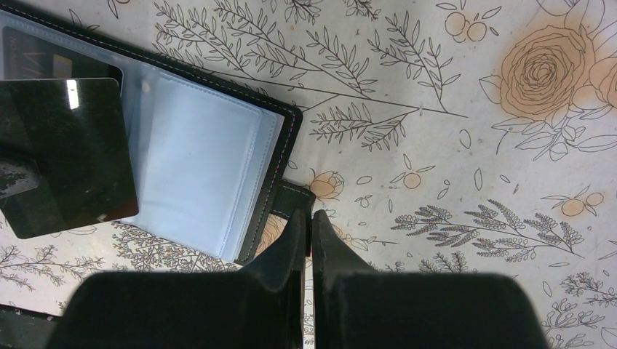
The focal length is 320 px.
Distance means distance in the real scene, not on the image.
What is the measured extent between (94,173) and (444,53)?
176 mm

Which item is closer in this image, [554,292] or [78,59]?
[78,59]

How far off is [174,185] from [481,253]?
0.18m

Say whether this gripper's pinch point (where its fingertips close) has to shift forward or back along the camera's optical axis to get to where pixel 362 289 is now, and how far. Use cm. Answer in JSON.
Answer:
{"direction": "back", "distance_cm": 11.7}

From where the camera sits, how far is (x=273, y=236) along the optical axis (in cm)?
18.8

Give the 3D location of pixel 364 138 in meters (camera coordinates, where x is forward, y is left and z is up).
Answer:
(0.162, -0.027, 0.020)

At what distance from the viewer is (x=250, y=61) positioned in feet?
0.49

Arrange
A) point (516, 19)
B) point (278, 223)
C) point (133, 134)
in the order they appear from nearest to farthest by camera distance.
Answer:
point (516, 19) < point (133, 134) < point (278, 223)

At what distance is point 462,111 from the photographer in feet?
0.50

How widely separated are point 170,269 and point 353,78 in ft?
0.54

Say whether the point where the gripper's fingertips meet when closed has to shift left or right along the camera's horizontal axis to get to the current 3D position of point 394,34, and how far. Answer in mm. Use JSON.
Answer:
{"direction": "right", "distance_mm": 38}

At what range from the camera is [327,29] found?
0.14 metres

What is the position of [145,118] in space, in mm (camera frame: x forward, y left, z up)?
(155, 82, 29)

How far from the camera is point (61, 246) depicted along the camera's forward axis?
20.3 centimetres

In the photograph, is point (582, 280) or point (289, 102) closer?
point (289, 102)

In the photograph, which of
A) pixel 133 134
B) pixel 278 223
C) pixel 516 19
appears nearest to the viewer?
pixel 516 19

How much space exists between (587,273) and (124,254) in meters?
0.29

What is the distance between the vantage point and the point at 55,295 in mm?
220

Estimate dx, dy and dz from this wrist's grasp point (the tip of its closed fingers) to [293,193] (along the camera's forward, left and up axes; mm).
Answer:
(25, 9, 10)

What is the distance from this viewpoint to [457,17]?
0.450 ft

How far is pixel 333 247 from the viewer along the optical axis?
9.6 centimetres

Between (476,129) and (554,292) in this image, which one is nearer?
(476,129)

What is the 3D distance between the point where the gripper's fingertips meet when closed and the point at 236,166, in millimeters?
47

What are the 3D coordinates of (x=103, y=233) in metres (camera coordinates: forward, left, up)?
(0.196, 0.131, -0.035)

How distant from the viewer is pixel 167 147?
160mm

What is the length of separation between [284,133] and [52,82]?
0.10 m

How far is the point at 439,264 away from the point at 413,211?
42 mm
